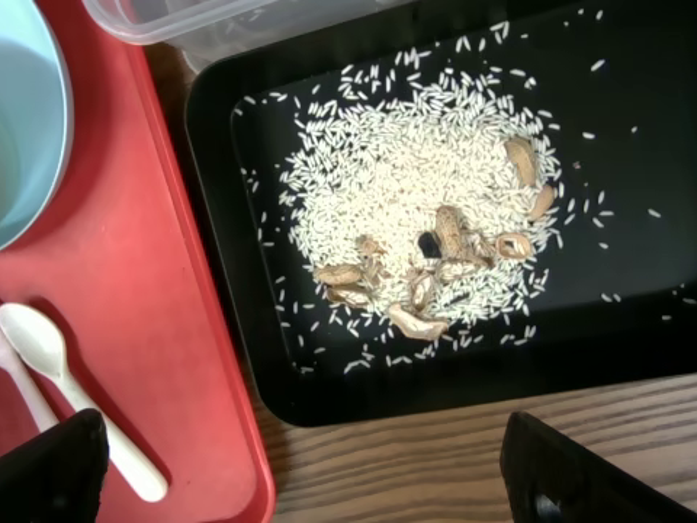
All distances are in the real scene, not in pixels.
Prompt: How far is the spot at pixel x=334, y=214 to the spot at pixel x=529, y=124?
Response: 10.7 centimeters

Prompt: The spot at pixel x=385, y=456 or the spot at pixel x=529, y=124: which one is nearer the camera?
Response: the spot at pixel x=529, y=124

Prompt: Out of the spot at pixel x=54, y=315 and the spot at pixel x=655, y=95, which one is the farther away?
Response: the spot at pixel x=54, y=315

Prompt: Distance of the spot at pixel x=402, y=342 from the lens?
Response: 27.1 centimeters

